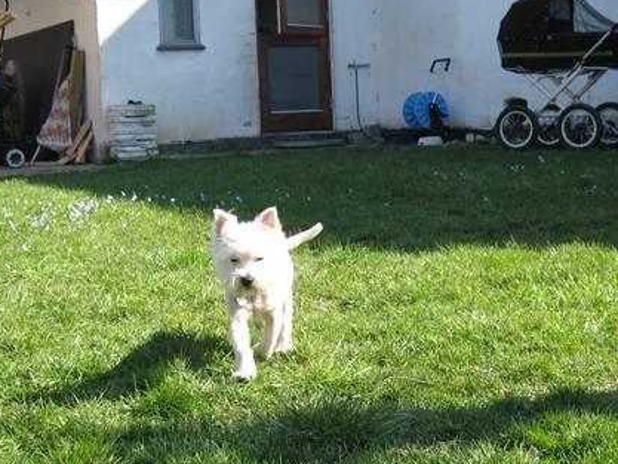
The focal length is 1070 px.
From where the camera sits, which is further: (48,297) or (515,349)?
(48,297)

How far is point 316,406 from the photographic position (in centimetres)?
378

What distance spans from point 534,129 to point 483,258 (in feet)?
24.3

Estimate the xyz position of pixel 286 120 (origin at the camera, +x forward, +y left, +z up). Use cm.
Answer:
(1783, 37, 185)

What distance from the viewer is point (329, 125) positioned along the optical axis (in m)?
18.2

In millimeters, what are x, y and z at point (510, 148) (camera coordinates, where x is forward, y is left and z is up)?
(13555, -2555, 1050)

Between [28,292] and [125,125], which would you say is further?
[125,125]

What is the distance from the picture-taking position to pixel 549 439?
3368mm

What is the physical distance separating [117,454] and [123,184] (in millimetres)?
8645

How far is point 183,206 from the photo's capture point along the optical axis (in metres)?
9.50

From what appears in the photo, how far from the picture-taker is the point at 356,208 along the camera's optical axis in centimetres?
887

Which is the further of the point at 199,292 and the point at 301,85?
the point at 301,85

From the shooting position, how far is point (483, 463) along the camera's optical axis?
10.3ft

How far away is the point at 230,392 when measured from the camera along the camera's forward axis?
13.3ft

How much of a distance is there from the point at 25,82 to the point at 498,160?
10619mm

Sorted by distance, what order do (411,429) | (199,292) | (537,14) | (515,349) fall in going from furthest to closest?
(537,14) > (199,292) > (515,349) > (411,429)

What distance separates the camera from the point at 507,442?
3393 millimetres

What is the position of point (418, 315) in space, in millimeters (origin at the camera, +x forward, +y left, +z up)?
(5096, -526, -398)

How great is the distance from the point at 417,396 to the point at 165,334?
151cm

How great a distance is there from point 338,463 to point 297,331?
1698 mm

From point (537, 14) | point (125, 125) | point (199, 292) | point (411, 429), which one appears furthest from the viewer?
point (125, 125)

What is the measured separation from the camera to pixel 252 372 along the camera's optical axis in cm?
416

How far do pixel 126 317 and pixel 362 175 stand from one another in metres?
6.21
